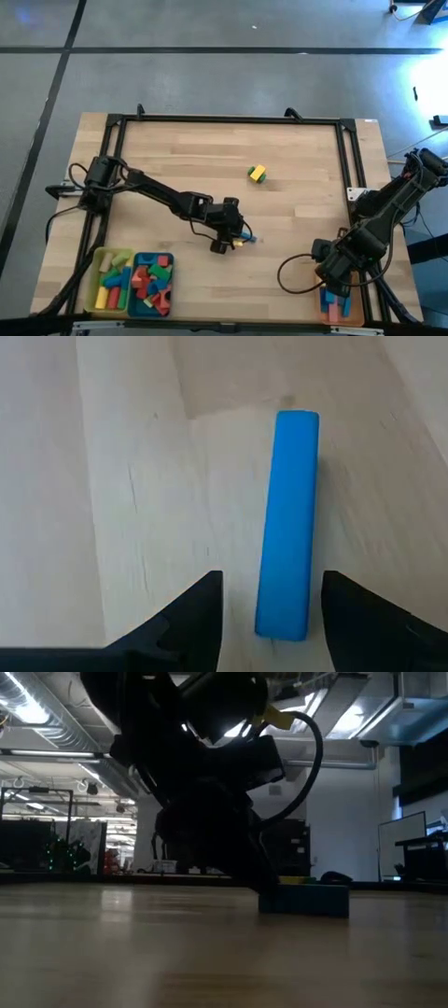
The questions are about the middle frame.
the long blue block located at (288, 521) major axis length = 7 centimetres
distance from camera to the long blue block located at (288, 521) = 10 centimetres
